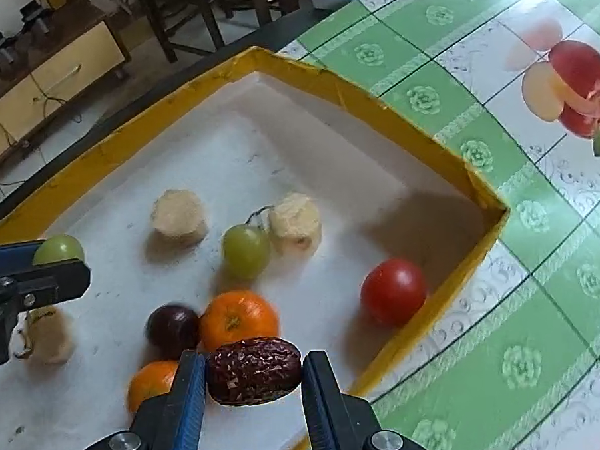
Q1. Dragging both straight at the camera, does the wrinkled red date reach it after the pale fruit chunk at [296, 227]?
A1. no

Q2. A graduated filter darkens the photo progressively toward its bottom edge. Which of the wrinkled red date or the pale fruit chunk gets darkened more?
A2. the wrinkled red date

